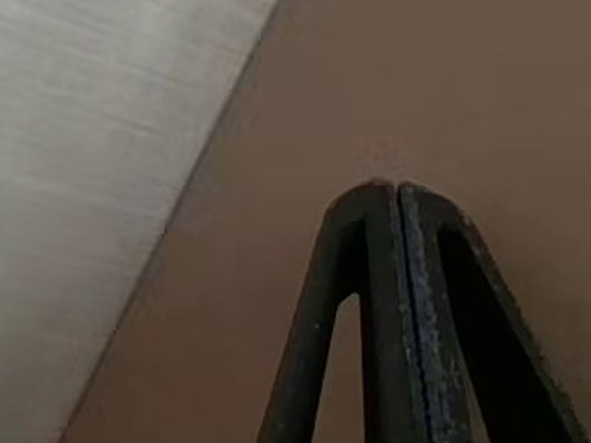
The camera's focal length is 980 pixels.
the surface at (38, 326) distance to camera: 0.168m.
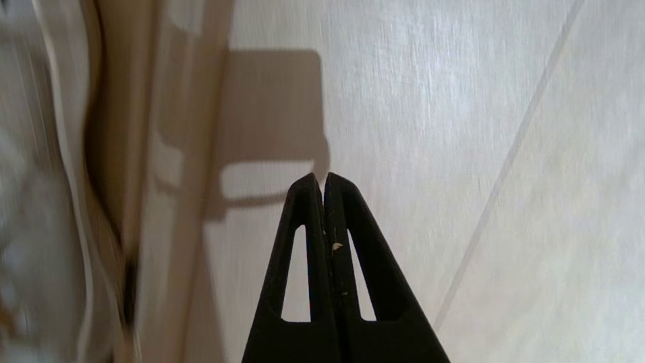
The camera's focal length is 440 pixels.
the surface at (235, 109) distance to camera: 0.177m.
